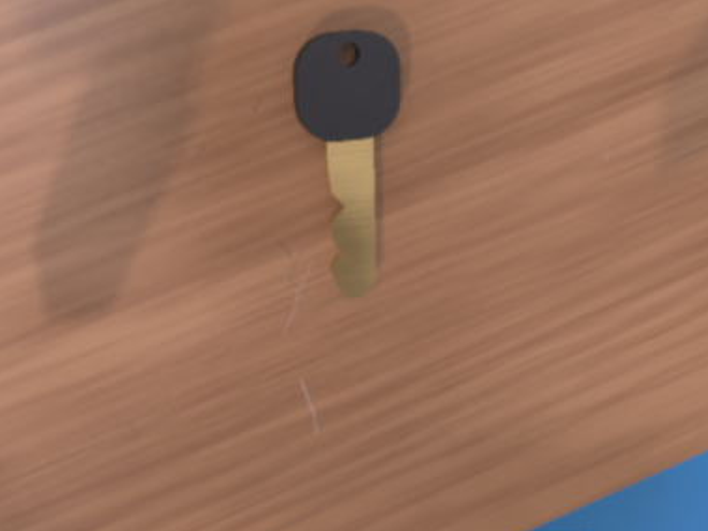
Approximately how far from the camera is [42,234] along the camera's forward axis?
0.120 m

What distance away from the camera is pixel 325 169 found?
13.1cm

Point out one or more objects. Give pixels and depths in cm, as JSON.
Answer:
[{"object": "key", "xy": [348, 137], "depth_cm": 12.8}]

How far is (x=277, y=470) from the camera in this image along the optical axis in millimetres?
150

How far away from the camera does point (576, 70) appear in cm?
14.1

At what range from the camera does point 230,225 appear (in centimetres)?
13.0

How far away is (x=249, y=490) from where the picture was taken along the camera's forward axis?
0.150 m
